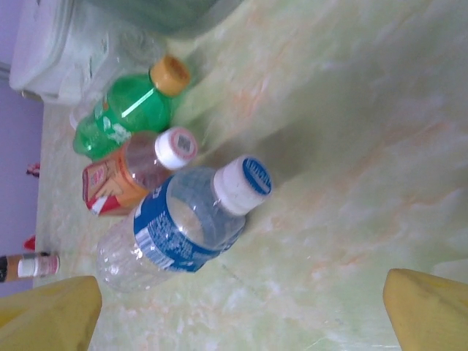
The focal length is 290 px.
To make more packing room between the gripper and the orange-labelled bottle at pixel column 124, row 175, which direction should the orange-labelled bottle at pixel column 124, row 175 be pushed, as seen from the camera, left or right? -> left
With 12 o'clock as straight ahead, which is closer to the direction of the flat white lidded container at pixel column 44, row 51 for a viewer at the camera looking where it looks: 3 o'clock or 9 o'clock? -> 9 o'clock
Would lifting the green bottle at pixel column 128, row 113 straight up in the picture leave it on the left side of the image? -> yes
